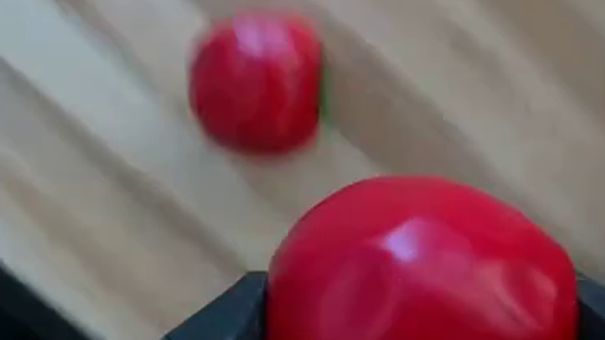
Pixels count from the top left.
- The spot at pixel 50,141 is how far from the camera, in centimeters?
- Depth: 30.8cm.
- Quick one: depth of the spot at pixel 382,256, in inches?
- Close to 3.1in.
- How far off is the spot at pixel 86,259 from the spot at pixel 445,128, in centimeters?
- 21.5cm
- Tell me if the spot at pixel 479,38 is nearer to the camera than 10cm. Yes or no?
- no
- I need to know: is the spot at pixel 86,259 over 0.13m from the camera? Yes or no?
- yes
